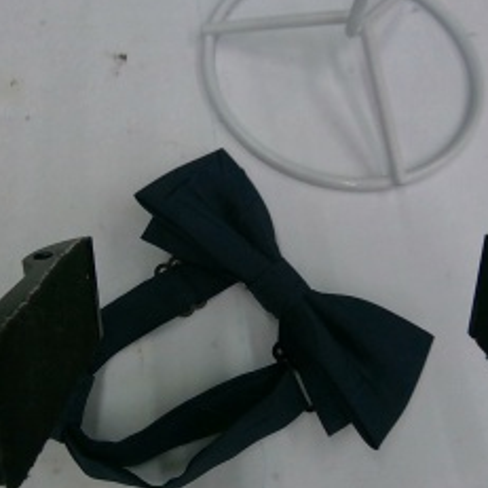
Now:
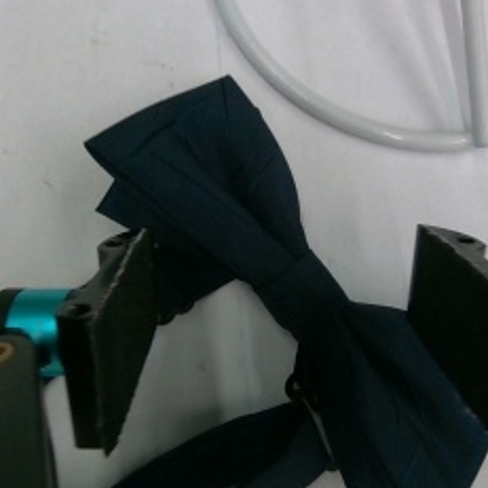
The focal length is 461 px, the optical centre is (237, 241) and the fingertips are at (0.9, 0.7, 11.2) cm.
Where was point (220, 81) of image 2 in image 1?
[217, 152]
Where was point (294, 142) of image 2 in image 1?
[269, 189]
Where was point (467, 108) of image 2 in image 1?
[387, 160]
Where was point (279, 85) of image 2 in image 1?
[257, 152]
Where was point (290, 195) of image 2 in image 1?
[267, 222]
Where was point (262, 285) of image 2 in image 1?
[251, 283]
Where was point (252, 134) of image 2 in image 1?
[240, 184]
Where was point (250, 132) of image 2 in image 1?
[239, 183]
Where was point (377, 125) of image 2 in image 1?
[326, 175]
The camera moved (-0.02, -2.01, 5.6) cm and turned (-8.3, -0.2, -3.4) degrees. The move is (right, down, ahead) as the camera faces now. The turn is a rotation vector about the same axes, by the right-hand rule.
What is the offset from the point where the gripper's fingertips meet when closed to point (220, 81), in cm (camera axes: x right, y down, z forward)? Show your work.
In image 1: (217, 152)
Lens distortion: small
Corrected for the turn = (217, 152) rotated by (8.3, 0.2, 3.4) degrees = (225, 79)
Parallax in x = 225 - 220 = 5 px, too small to triangulate
Estimated depth: about 12.4 cm
Right of the camera = (x - centre x) * depth / focal length = (220 - 237) * 12.4 / 461 = -0.5 cm
Down from the camera = (y - centre y) * depth / focal length = (81 - 241) * 12.4 / 461 = -4.3 cm
From the fingertips = (right, down, depth) - fingertips = (-0.5, -4.3, 12.4) - (0.9, 0.7, 11.2) = (-1.4, -5.0, 1.2) cm
Between the fingers? no
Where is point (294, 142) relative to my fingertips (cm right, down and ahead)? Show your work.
In image 1: (269, 189)
Lens distortion: small
Corrected for the turn = (269, 189) rotated by (8.3, 0.2, 3.4) degrees = (277, 122)
Parallax in y = 122 - 142 = -20 px
Pixels from centre = 122 - 241 = -119 px
Depth = (focal length * move down - pixels from centre * move ahead) / parallax = (461 * (-2.01) - (-119) * 5.6) / (-20) = (-926.61 - (-666.4)) / (-20) = -260.21 / (-20) = 13.0 cm
Right of the camera = (x - centre x) * depth / focal length = (294 - 237) * 13.0 / 461 = 1.6 cm
Down from the camera = (y - centre y) * depth / focal length = (142 - 241) * 13.0 / 461 = -2.8 cm
From the fingertips = (right, down, depth) - fingertips = (1.6, -2.8, 13.0) - (0.9, 0.7, 11.2) = (0.7, -3.5, 1.8) cm
Between the fingers? no
